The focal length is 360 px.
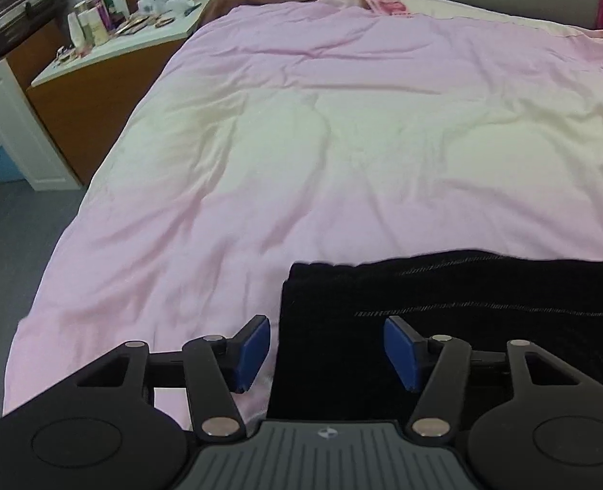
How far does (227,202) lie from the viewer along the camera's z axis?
0.40 metres

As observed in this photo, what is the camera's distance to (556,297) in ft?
0.79

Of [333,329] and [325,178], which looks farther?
[325,178]

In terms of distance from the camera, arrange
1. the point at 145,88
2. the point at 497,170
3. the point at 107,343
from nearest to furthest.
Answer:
1. the point at 107,343
2. the point at 497,170
3. the point at 145,88

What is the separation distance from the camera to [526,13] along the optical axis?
2.128 ft

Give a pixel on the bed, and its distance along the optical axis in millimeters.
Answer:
(326, 147), 429 millimeters

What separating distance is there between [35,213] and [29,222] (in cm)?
5.9

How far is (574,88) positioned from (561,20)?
0.53 metres

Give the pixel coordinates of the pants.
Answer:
(494, 301)

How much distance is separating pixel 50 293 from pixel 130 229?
12.5 cm

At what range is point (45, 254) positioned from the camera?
121.6 centimetres

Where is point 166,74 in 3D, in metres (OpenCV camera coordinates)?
(-0.234, -0.285, 0.520)

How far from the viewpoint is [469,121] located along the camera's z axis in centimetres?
42.1

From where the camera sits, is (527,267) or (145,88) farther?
(145,88)

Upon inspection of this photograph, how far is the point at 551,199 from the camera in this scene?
0.34 m

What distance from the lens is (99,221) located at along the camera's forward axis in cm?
38.0

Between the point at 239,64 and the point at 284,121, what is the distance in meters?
0.18

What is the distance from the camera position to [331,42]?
556 mm

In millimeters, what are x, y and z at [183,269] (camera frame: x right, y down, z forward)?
(-119, 25, 344)
